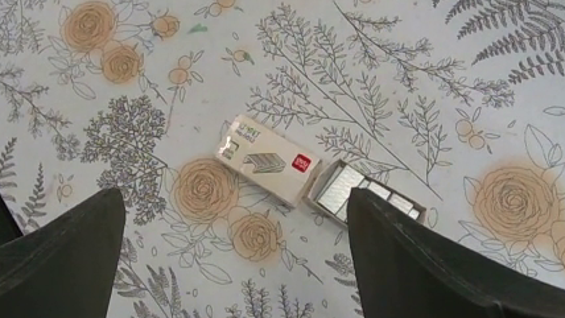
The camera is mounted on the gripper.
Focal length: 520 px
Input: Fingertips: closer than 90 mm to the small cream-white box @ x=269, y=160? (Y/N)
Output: N.
